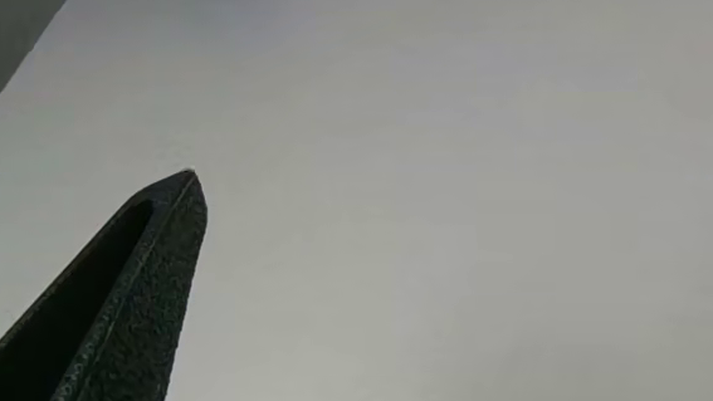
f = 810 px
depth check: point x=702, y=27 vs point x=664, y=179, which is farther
Point x=702, y=27
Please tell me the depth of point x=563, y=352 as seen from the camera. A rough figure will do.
251 mm
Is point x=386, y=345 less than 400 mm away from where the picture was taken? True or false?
True
